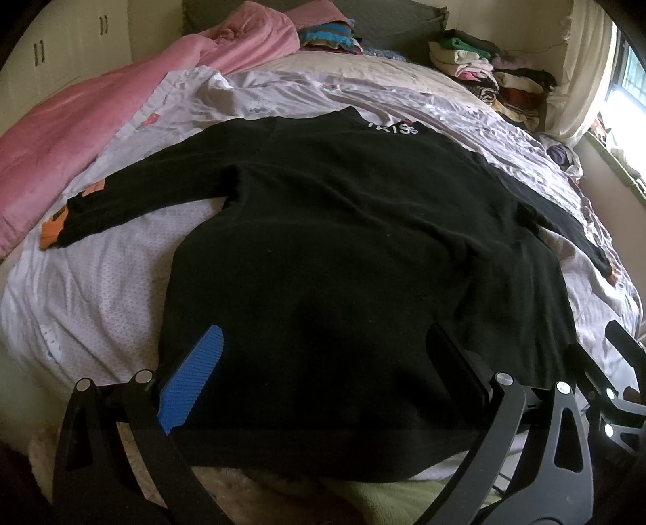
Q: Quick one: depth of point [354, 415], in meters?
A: Approx. 0.132 m.
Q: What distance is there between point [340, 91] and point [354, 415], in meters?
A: Approx. 0.648 m.
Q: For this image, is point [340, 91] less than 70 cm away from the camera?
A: Yep.
